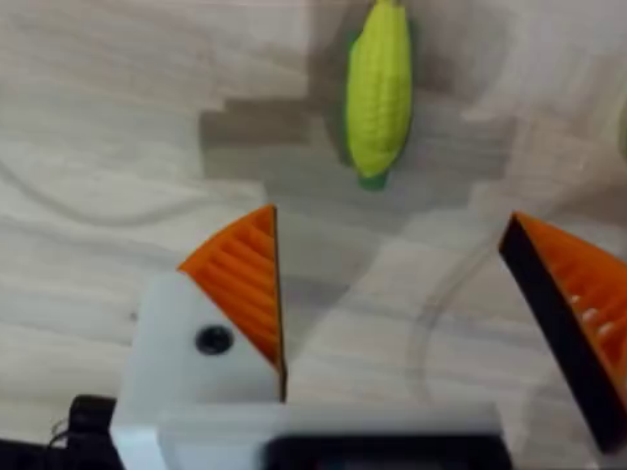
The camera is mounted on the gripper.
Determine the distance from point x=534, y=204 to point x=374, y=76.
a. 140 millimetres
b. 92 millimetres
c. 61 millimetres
a. 140 millimetres
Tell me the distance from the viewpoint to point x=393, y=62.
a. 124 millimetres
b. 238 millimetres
b. 238 millimetres
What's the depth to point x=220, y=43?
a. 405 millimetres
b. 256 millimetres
b. 256 millimetres
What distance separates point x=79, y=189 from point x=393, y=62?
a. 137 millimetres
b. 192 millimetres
b. 192 millimetres
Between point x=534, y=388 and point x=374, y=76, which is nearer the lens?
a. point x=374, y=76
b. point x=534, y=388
a. point x=374, y=76
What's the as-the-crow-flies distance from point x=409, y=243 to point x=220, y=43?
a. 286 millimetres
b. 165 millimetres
b. 165 millimetres
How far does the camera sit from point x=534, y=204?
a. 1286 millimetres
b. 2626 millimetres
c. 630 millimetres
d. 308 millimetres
d. 308 millimetres
